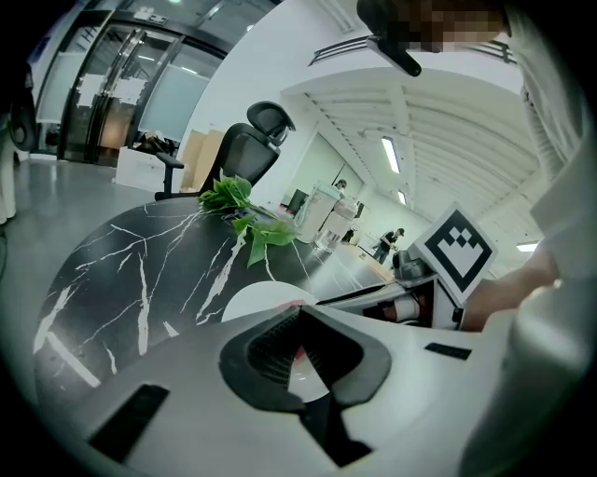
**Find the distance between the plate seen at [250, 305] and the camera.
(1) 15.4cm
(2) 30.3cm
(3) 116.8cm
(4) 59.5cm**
1

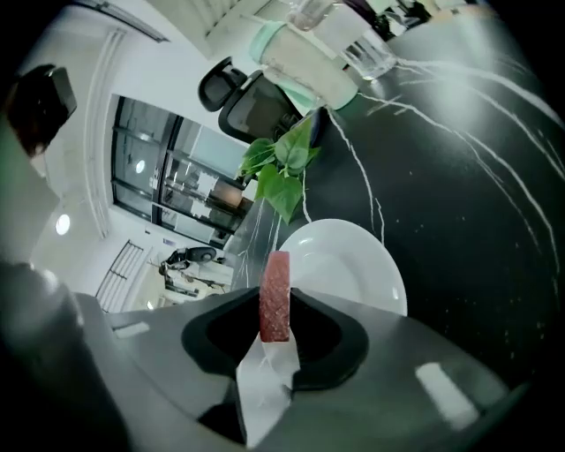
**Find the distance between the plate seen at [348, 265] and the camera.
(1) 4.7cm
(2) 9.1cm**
2

